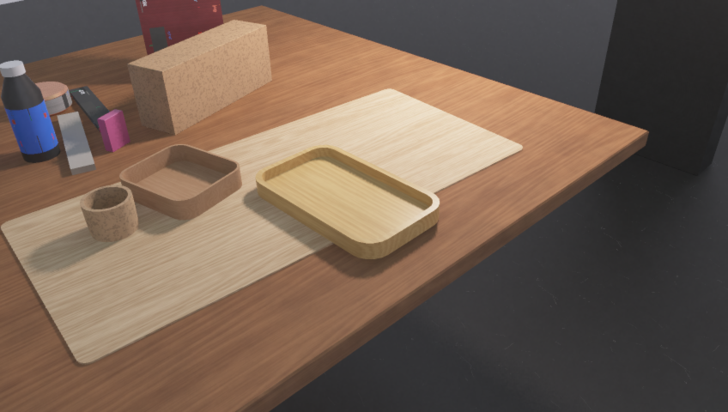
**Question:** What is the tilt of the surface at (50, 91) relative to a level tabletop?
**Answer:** about 1 deg

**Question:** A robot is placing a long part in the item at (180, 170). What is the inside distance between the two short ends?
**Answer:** about 5.0 in

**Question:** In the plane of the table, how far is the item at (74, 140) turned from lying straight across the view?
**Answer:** about 62 deg

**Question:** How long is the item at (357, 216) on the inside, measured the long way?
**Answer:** about 8.5 in

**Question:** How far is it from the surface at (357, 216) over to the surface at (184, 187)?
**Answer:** about 9.9 in

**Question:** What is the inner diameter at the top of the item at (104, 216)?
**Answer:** about 2.0 in

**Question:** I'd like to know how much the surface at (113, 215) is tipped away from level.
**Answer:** about 90 deg

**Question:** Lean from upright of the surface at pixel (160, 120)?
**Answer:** about 0 deg

